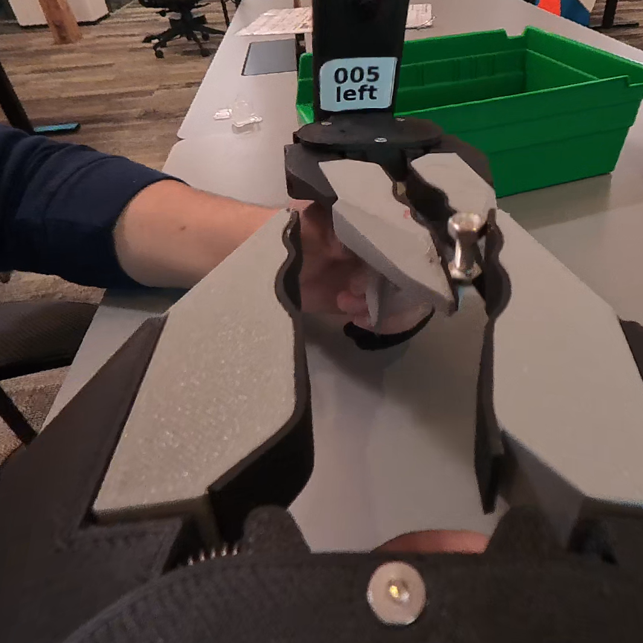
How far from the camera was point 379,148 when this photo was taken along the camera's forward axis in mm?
218

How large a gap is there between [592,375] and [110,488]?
7.2 cm

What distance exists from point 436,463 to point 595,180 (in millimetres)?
350

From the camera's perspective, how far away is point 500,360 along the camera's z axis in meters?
0.081

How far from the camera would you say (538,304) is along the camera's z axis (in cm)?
9.0

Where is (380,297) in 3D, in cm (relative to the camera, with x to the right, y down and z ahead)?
(2.5, -1.1, 18.9)

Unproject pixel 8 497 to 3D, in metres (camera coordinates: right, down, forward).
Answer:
(-0.038, 0.021, 0.072)

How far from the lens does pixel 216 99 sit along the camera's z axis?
0.734 meters

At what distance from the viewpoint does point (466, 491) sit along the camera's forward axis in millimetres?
241

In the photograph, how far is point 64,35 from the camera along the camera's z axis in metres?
4.679

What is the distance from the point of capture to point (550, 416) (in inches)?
2.80

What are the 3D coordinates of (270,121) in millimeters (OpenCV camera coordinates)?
(-64, -272, 640)

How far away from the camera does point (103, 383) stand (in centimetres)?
8.6

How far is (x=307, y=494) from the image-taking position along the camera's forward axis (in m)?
0.256
